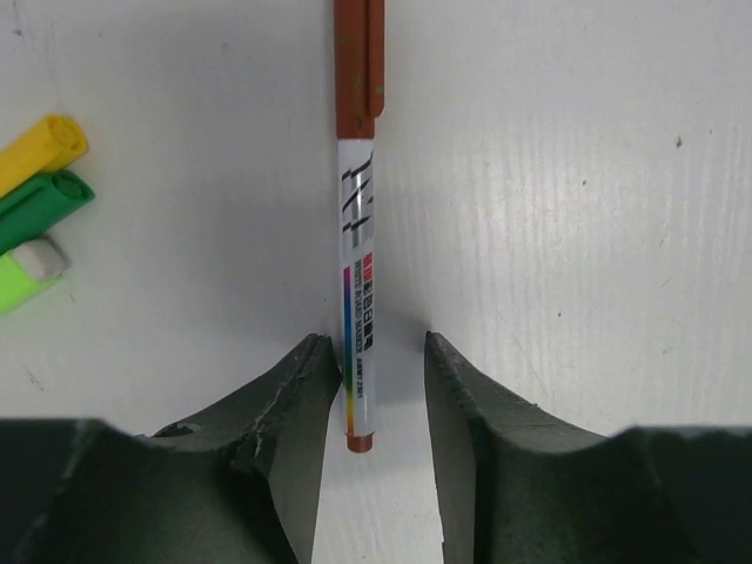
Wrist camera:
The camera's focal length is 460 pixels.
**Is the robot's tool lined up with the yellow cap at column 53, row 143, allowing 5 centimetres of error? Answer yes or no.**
no

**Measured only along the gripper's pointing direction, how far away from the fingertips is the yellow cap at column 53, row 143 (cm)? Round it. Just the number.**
3

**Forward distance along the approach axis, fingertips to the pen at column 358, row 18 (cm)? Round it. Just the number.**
5

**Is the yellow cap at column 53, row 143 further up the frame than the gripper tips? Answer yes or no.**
yes

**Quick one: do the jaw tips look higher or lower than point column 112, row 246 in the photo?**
lower

